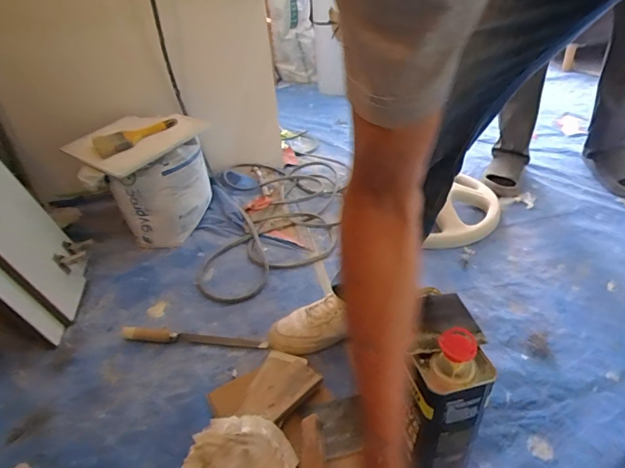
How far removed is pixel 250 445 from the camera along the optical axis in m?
0.631

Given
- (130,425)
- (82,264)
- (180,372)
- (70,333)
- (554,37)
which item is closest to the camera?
(554,37)

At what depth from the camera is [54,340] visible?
0.919 meters

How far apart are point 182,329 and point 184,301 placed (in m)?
0.104

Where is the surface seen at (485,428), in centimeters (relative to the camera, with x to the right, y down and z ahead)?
(28.7, 32.3, 66.4)

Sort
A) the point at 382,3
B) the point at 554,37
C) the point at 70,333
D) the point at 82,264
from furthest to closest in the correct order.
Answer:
1. the point at 82,264
2. the point at 70,333
3. the point at 554,37
4. the point at 382,3

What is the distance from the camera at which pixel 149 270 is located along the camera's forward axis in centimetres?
108.4

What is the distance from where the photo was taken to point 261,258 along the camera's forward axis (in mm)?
1078

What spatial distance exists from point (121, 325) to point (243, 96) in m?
0.887

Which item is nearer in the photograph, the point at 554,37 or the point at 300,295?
the point at 554,37

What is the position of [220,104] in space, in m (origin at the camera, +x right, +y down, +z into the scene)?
(-0.314, -0.446, 1.365)

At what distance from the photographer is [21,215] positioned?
93.6cm

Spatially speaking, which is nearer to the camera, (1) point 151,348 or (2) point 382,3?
(2) point 382,3

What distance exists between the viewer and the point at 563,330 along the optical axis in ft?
2.670

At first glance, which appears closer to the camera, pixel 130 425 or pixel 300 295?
pixel 130 425

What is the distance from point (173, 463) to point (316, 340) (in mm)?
325

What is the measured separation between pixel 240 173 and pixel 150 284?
58.0 centimetres

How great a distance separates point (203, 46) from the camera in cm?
131.6

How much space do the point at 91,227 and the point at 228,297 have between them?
646mm

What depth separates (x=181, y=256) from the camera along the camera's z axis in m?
1.131

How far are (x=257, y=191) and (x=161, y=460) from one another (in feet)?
3.062

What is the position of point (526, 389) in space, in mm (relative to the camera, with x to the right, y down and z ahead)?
(384, 280, 717)

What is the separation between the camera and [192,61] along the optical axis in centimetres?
129.1
